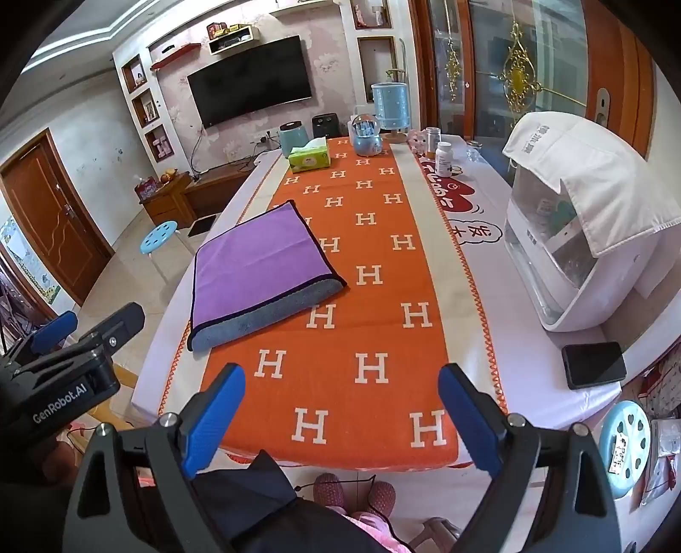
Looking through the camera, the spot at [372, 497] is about 71.8 cm away.
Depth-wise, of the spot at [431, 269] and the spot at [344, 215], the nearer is the spot at [431, 269].
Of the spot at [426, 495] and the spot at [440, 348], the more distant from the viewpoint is the spot at [426, 495].
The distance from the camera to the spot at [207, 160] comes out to 223.9 cm.
